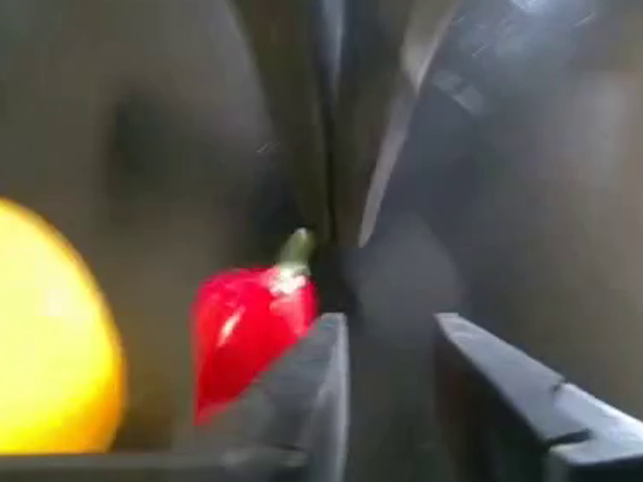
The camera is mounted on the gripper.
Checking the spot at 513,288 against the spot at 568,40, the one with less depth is the spot at 513,288.
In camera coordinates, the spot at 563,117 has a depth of one hundred seventy-two millimetres.
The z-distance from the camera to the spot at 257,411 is sixty-seven millimetres.
